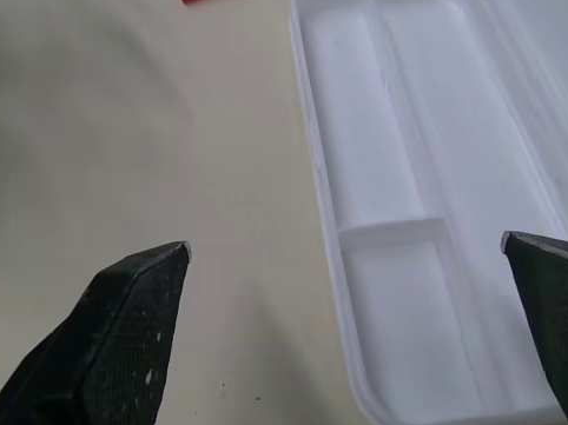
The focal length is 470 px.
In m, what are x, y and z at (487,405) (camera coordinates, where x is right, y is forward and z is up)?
(0.063, 0.143, -0.060)

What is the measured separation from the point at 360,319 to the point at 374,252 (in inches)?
1.05

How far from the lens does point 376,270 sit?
17.1cm

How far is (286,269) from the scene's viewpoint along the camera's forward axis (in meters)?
0.171

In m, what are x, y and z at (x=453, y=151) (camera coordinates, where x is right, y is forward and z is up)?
(0.072, 0.195, 0.026)

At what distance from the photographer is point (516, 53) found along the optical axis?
0.216 m

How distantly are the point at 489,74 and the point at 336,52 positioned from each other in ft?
0.243

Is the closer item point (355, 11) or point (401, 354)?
point (401, 354)

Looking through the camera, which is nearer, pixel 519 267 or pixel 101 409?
pixel 101 409

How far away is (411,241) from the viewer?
176mm

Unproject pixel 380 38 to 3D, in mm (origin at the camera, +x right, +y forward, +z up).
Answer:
(49, 231, 88)

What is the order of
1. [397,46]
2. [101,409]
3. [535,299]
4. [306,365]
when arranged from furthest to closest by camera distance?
[397,46] → [306,365] → [535,299] → [101,409]

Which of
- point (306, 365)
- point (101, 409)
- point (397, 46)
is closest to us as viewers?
point (101, 409)

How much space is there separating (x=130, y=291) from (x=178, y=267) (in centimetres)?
2.5

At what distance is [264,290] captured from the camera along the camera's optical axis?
16.6 centimetres

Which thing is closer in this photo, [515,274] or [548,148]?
[515,274]

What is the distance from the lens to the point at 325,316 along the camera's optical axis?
6.38 inches

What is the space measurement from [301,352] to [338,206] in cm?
6.0

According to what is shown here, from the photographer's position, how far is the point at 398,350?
0.509 feet

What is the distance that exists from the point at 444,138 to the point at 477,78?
40 mm

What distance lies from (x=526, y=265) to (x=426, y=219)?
0.088 m

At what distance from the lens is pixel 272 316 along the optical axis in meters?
0.161

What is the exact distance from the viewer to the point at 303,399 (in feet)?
0.484
